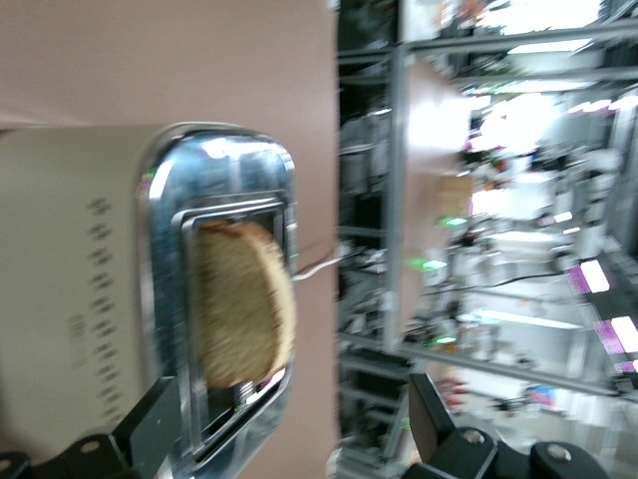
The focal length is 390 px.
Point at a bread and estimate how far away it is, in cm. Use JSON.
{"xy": [244, 296], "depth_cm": 22.2}
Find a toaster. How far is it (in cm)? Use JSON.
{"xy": [105, 205], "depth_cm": 18.6}
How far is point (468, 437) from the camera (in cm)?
10.3
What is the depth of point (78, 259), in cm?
19.9
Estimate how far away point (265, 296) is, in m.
0.22
